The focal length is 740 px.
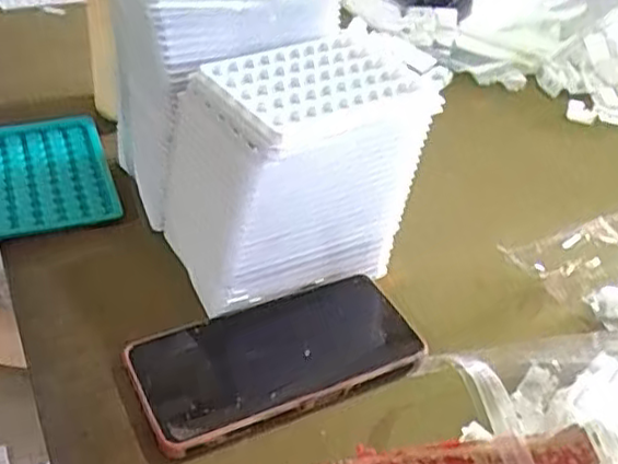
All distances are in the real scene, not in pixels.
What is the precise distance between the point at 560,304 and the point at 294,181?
21.0 centimetres

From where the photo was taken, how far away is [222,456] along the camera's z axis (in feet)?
1.262

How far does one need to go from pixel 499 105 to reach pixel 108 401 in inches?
18.45

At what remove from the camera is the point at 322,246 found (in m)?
0.459

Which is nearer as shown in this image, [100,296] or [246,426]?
[246,426]

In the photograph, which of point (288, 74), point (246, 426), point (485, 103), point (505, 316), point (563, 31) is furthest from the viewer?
point (563, 31)

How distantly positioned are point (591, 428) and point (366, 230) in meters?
0.182

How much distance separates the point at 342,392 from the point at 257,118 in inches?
6.27

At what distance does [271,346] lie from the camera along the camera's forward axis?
44.2 cm

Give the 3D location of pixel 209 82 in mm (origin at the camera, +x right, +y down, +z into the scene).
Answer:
(-57, -86, 423)

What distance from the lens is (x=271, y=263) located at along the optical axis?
0.442 meters

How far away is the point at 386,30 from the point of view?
0.801 m

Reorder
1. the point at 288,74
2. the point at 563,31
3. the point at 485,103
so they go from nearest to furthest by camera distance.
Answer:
the point at 288,74, the point at 485,103, the point at 563,31

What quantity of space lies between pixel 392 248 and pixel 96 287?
7.68 inches

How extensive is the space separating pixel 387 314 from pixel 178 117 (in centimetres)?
17.7

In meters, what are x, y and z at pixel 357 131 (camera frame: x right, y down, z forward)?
(0.027, -0.056, 0.416)

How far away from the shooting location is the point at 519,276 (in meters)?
0.510

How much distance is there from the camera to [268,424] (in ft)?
1.298

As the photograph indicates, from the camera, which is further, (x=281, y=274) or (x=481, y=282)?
(x=481, y=282)

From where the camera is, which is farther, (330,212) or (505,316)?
(505,316)

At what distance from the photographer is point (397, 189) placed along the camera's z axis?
46.9cm

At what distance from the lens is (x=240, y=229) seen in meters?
0.410

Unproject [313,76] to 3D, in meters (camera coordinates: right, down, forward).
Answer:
(0.003, -0.093, 0.442)
